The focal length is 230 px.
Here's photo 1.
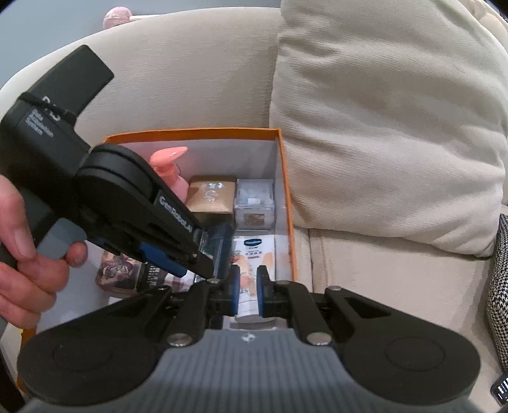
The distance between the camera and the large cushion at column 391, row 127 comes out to 25.4 cm.
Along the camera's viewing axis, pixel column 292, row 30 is 24.5 cm out.
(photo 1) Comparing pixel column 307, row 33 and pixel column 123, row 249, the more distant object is pixel column 307, row 33.
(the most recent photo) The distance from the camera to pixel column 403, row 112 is 24.6 cm.
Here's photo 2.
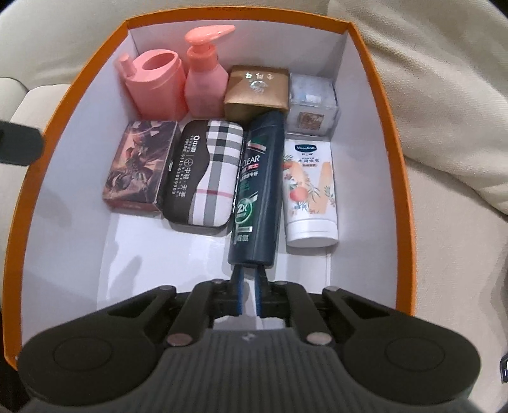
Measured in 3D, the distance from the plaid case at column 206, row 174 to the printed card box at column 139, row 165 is 6.1 cm.
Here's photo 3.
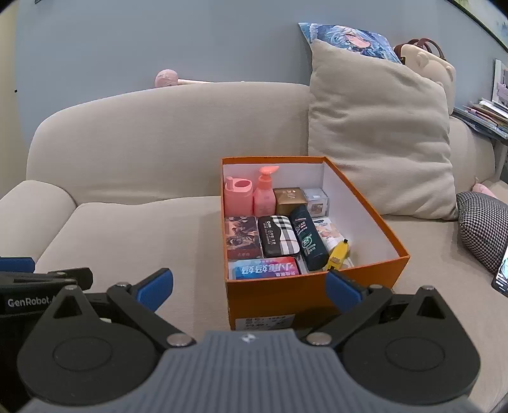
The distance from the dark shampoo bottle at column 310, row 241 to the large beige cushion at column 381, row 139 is 33.7 cm.
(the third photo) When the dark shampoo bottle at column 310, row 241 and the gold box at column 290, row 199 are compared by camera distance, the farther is the gold box.
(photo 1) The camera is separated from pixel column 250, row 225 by 29.0 cm.
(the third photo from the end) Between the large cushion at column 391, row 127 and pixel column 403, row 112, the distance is 3.4 cm.
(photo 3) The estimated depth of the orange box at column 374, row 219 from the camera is 31.3 cm.
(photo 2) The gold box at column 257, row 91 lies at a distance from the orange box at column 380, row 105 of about 11.6 cm.
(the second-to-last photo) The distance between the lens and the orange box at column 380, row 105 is 12.1 cm.
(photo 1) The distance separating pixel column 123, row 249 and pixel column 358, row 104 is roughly 31.0 cm.
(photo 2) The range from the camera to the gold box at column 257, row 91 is 19.7 cm.
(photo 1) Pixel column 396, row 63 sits 21.5 cm from the camera.
